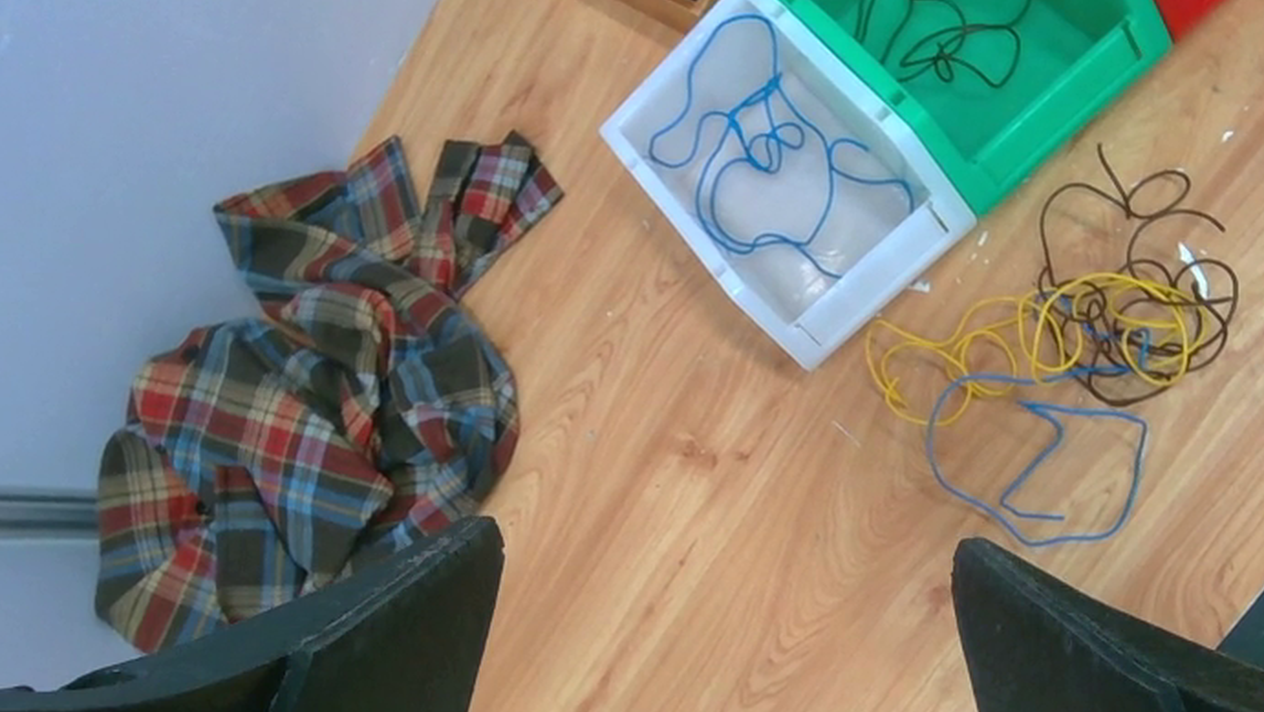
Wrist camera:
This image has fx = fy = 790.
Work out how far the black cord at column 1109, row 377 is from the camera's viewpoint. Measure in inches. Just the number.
16.0
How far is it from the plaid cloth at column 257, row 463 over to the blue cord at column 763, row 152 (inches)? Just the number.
16.5
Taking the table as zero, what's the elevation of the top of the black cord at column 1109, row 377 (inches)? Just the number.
1.2
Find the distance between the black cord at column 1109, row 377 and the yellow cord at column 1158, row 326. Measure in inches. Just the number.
1.8
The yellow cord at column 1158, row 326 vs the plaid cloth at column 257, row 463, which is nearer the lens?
yellow cord
